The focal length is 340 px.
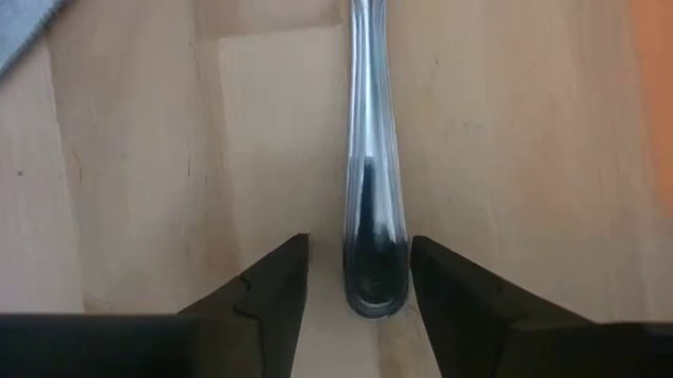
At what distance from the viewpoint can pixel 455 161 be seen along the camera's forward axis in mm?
117

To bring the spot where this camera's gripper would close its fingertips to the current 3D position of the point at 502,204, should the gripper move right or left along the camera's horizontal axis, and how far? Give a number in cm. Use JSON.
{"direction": "right", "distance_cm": 4.8}

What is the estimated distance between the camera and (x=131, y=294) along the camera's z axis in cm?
11.3

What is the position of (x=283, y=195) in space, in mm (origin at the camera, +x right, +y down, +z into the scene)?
(-17, 2, 115)

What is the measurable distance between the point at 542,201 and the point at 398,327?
67 millimetres

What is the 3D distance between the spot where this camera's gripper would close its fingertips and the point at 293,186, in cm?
3.2

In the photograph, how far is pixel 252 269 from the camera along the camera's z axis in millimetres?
77

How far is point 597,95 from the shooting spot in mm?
118

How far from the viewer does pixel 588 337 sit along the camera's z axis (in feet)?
0.140

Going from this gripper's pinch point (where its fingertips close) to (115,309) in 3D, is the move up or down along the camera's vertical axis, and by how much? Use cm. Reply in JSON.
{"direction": "down", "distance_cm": 2.1}

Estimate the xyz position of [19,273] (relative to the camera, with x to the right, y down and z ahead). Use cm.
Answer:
(-10.4, 2.7, 11.1)

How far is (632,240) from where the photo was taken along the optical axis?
0.119 meters

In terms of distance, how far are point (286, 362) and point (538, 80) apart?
12.1 centimetres

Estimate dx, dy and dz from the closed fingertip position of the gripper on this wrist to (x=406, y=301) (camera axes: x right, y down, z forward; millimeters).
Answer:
(14, 19, 5)

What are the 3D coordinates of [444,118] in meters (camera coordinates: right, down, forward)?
(0.038, -0.025, 0.117)

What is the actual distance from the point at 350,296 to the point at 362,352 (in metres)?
0.022

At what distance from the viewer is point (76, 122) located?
0.112 m

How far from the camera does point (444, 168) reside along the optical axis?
0.117 metres

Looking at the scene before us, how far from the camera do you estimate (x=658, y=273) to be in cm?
11.9

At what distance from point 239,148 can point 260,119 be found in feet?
0.040

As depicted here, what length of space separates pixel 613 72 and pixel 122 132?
0.170 meters
